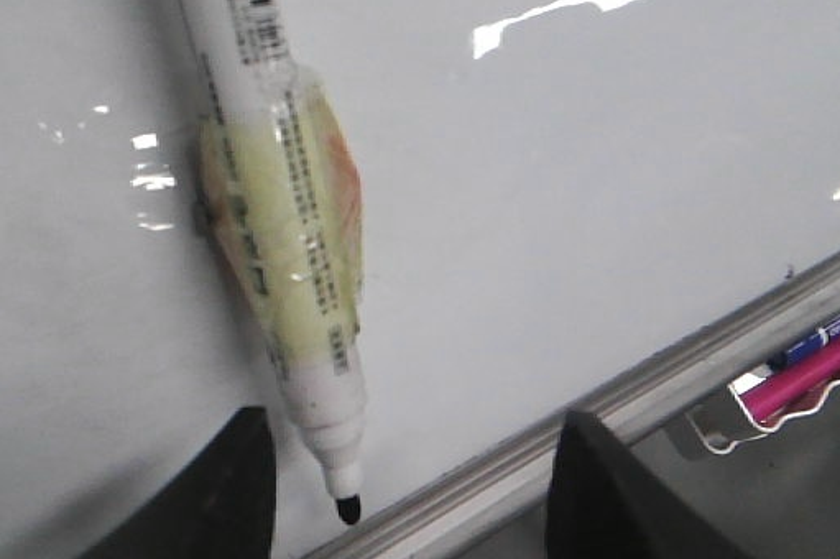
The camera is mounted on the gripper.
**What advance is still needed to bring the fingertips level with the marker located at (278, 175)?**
approx. 3.4 cm

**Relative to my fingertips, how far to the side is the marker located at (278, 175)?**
left: 2.3 cm

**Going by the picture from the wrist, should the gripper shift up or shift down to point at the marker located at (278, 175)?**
up

